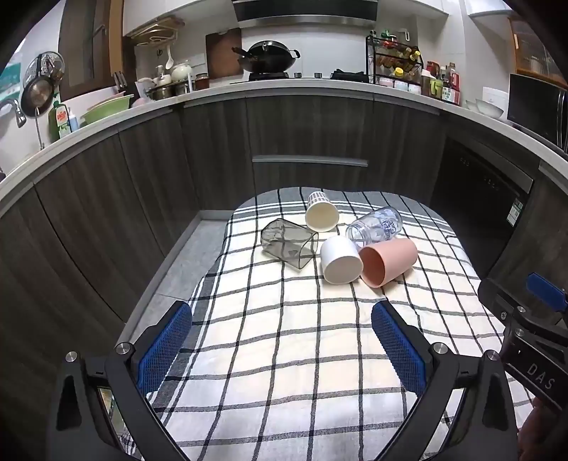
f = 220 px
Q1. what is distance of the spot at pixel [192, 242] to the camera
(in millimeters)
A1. 1251 millimeters

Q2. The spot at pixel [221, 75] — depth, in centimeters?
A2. 120.0 centimeters

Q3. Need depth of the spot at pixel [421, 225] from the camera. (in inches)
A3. 19.3 inches

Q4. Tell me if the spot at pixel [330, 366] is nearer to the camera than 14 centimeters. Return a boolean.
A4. False

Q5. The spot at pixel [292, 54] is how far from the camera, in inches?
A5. 34.3 inches

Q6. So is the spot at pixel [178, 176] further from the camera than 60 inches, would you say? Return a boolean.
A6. False

